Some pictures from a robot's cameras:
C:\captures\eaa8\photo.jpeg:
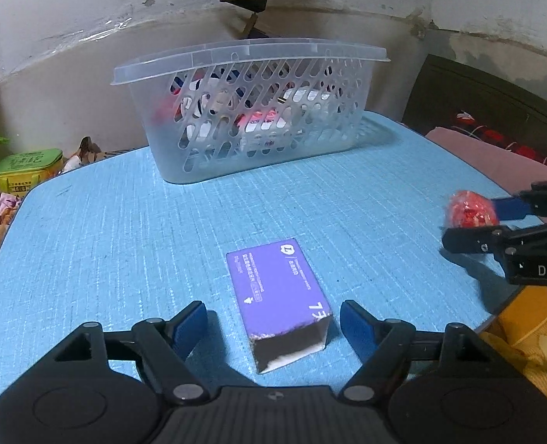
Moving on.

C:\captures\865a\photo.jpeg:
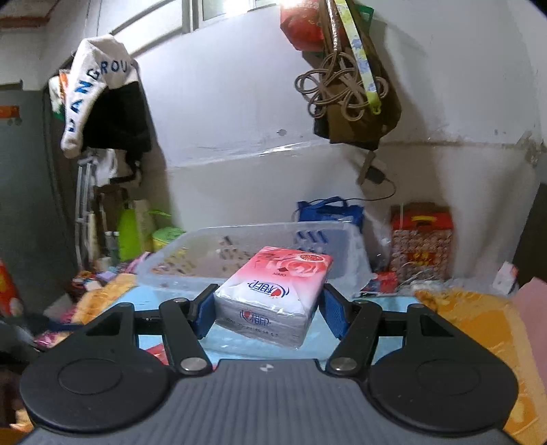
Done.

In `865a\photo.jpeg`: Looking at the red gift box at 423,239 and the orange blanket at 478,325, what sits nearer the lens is the orange blanket.
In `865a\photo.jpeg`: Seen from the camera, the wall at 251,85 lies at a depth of 0.947m.
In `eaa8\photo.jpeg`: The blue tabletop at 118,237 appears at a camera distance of 0.222m.
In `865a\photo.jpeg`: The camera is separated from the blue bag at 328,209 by 0.962m.
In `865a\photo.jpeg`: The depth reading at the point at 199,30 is 0.913m.
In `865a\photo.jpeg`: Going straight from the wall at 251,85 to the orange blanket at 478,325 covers 1.165m.
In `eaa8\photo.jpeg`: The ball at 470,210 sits 0.174m from the camera.
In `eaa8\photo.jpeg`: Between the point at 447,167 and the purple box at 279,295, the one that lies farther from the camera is the point at 447,167.
